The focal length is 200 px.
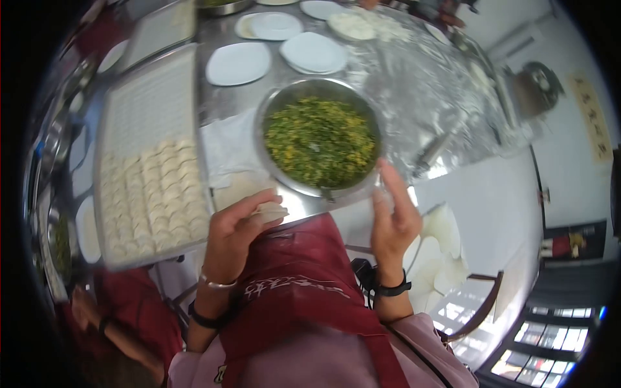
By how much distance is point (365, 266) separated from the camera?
322 mm

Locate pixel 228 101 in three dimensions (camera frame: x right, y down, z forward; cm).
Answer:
(-24.2, -23.1, 42.1)

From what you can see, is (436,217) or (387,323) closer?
(387,323)

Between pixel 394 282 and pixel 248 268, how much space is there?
31.2 cm

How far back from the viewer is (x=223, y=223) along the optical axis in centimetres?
21.2

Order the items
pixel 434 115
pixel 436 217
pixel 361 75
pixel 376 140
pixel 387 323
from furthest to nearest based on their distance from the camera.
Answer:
pixel 436 217, pixel 434 115, pixel 361 75, pixel 376 140, pixel 387 323

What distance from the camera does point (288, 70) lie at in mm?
473

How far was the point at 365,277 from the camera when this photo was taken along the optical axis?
31.4cm

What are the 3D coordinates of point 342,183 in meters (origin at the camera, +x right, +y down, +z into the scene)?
(0.038, -0.022, 0.428)

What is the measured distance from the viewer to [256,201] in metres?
0.249

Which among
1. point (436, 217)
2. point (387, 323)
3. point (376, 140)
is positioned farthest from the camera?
point (436, 217)

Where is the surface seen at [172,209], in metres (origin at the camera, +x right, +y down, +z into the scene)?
(-0.335, 0.034, 0.345)

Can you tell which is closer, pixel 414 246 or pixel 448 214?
pixel 414 246

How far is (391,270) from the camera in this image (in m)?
0.259

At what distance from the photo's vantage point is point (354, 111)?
1.542 feet

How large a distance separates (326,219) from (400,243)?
0.337 metres

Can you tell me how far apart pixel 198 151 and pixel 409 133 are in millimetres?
579

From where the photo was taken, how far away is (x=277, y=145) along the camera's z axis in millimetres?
384

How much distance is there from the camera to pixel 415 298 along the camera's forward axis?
1.943 ft

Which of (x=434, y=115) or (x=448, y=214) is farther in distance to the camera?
(x=448, y=214)

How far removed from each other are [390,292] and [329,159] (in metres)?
0.294

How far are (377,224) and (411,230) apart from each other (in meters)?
0.045

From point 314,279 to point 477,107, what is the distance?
114.2 cm
